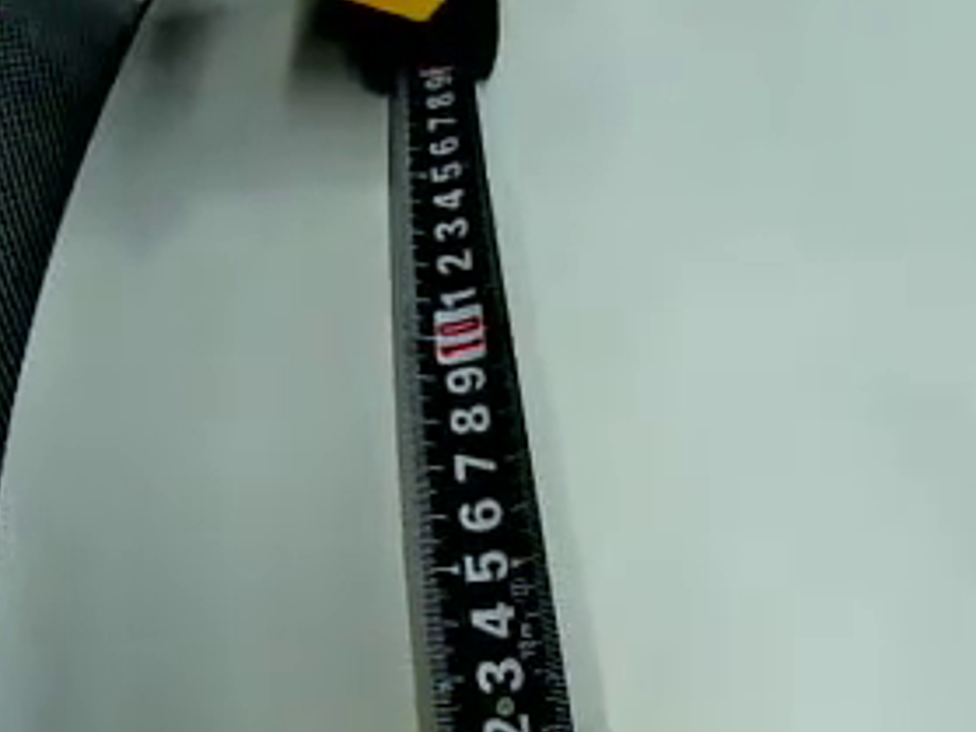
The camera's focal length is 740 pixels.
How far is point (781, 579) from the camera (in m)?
0.14
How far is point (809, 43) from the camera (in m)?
0.22
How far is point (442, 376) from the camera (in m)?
0.14
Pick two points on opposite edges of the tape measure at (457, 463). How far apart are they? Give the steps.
Real size ~ 2.3 cm
Edge pixels: (406, 470), (528, 455)
Apparent size = sqrt((528 - 406)**2 + (470 - 455)**2) = 123 px
